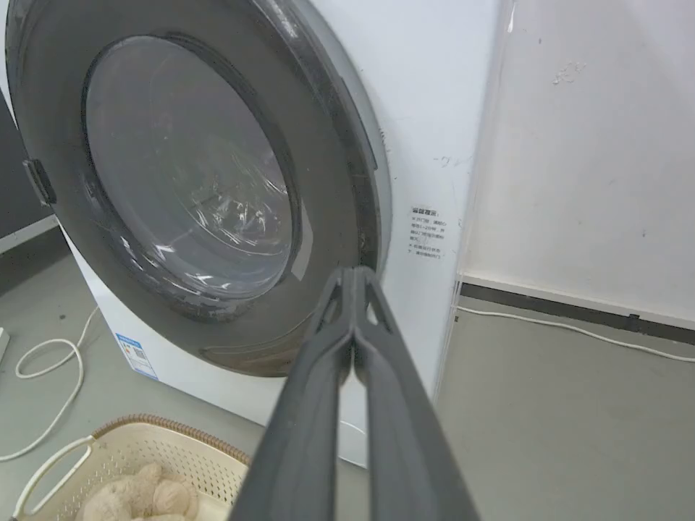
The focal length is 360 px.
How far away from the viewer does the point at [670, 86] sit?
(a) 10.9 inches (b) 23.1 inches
b
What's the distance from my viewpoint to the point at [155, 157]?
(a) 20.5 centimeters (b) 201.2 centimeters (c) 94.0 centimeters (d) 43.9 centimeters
d
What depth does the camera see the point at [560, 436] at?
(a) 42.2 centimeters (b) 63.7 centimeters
b
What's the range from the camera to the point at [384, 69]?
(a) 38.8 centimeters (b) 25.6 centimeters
b
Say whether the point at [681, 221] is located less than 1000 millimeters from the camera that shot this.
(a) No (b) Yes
b
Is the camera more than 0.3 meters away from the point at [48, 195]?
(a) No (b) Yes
b
